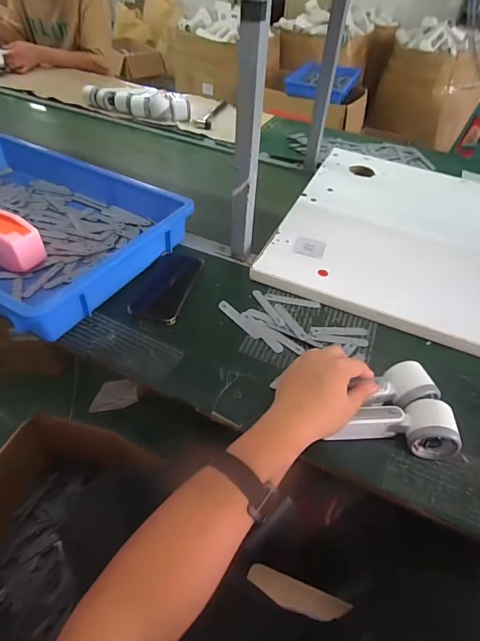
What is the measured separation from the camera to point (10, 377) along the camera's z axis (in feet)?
4.080

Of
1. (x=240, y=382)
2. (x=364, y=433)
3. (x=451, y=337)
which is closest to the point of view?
(x=364, y=433)

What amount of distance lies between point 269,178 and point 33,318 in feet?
2.426

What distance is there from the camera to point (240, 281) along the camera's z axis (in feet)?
2.241

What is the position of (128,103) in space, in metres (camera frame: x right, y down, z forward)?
(-0.349, -0.680, 1.195)

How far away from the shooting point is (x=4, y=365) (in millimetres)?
1228

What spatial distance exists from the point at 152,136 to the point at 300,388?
1.023 meters

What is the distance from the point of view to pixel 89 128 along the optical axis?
1.245 metres

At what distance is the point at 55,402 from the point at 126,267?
889 millimetres

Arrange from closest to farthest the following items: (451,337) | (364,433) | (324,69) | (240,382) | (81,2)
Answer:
(364,433), (240,382), (451,337), (324,69), (81,2)

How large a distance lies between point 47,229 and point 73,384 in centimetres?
72.5

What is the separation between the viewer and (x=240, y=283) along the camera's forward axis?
0.679 meters

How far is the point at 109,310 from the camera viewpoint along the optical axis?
619mm

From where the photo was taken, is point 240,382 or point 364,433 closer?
point 364,433

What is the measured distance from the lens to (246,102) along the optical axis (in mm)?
535

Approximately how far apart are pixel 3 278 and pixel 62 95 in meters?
1.271

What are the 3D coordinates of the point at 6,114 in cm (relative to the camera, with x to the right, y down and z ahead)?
(-84.0, -74.2, 137.5)

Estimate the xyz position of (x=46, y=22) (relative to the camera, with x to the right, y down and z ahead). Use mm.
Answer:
(-786, -1210, 1547)

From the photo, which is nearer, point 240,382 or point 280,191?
point 240,382

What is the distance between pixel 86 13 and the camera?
1.449 meters

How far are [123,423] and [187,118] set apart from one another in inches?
40.75

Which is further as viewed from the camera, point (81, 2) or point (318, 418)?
point (81, 2)

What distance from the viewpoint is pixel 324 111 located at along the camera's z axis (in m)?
0.909
